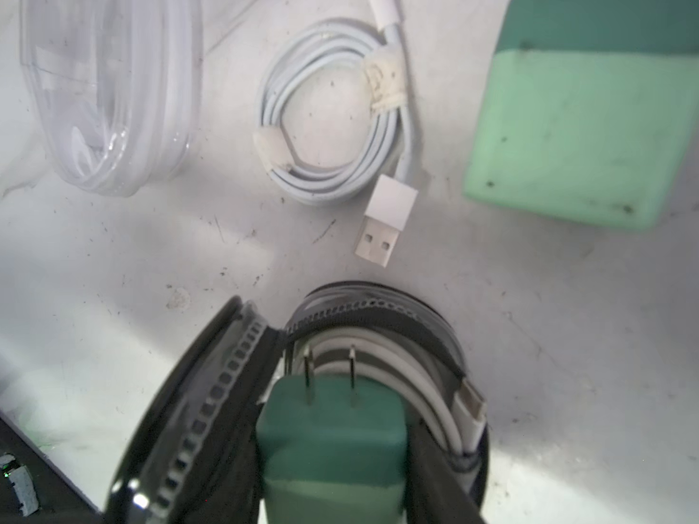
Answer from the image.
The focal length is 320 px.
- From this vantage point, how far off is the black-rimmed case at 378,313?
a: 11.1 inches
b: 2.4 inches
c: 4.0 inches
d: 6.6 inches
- c
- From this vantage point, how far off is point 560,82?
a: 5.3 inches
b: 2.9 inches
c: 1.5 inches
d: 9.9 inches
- b
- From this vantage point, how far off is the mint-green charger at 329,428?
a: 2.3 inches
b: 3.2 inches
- b
